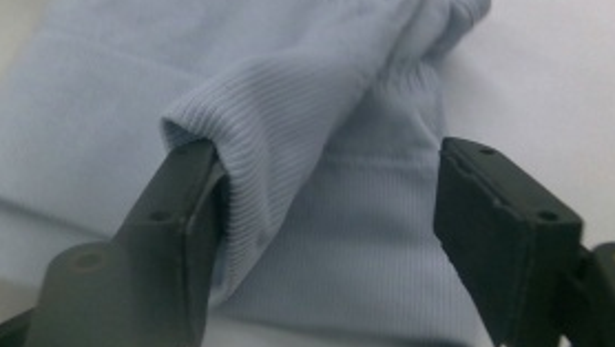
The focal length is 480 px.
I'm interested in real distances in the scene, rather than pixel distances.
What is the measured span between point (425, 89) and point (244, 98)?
8.8 centimetres

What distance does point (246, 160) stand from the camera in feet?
0.307

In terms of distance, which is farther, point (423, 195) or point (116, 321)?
point (423, 195)

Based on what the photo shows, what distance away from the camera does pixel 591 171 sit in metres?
0.184

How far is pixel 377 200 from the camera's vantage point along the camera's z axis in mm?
151

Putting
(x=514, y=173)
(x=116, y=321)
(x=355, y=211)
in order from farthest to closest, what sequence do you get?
(x=355, y=211), (x=514, y=173), (x=116, y=321)

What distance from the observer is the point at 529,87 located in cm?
21.0

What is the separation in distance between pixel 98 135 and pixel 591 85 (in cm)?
20.1

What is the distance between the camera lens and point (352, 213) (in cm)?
15.1

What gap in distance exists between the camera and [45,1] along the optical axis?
24.3cm

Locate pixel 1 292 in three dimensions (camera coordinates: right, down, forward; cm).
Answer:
(-9.9, 3.9, 15.3)

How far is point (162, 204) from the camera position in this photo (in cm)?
7.4

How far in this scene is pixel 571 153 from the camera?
18.9 cm

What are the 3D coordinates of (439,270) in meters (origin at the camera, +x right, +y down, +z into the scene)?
(0.037, 0.027, 0.139)

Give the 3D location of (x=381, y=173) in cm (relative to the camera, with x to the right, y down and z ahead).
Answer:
(2.4, 0.0, 15.6)

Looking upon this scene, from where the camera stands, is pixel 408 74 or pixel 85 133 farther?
pixel 408 74

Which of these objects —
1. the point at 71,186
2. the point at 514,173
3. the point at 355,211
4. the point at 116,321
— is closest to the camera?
the point at 116,321

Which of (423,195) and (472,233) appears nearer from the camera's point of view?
(472,233)

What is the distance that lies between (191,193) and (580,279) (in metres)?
0.060

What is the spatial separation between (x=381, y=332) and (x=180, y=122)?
0.259ft

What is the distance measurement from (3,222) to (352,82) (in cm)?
9.6

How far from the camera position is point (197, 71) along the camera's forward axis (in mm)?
141

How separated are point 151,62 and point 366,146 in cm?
7.3
